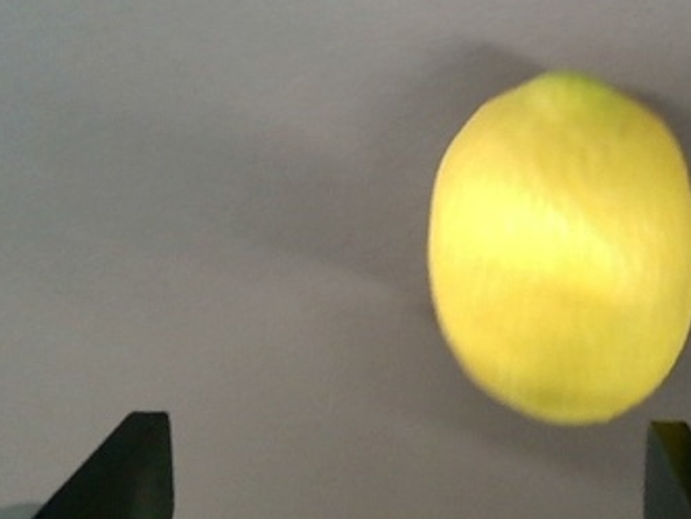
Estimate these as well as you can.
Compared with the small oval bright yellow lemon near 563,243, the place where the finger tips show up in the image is lower.
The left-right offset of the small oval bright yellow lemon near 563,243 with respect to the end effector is 3.0 centimetres to the right.
